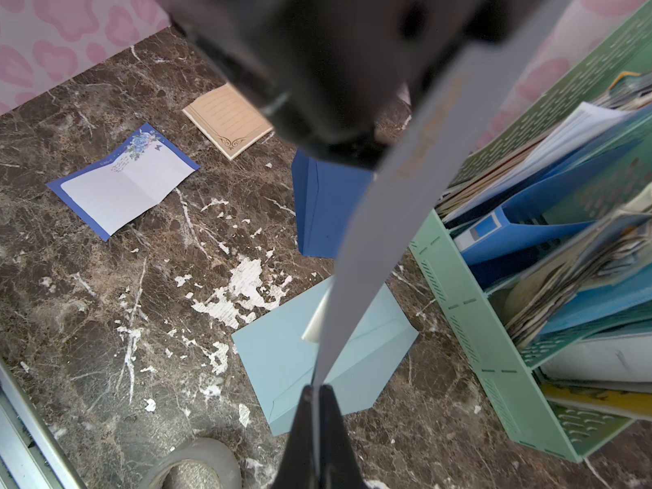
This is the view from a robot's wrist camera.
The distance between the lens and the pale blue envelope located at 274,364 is 35.0 cm.
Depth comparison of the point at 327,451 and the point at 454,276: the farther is the point at 454,276.
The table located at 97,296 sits 35.3 cm from the camera.
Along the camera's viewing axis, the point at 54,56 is 47.0 cm out.
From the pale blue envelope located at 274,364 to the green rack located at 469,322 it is 25.5 cm.
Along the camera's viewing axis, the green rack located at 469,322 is 35.9 cm out.
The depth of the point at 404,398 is 35.8 cm.
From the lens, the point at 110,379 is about 32.3 cm away.
